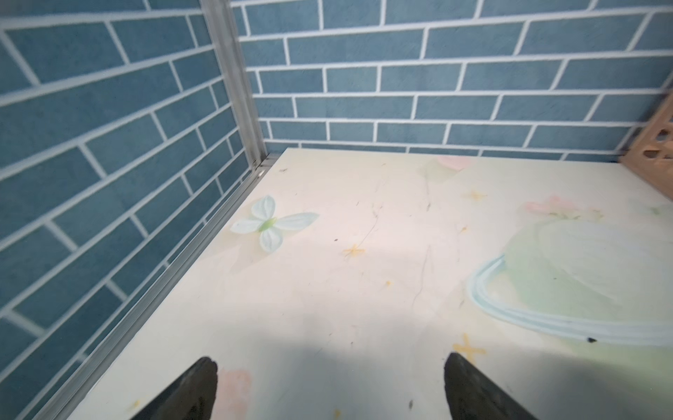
Would the table at pixel (x=364, y=253) be more than 380 millimetres from the camera in this shot?
Answer:
No
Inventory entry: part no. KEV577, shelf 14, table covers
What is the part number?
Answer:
The part number is KEV577.
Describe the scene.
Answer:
A pale tabletop with soft decorative prints sits in a corner between two walls with a blue brick pattern. A rounded pale green shape with a light blue curved band is on the right, and part of a brown item with holes shows at the right edge. Two dark gripper fingertips are at the bottom.
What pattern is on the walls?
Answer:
The walls have a blue brick pattern with white lines.
For this image, is point (x=549, y=233) less than 100 millimetres away from the camera?
Answer:
No
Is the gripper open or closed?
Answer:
The gripper is open, with a wide gap between its fingers.
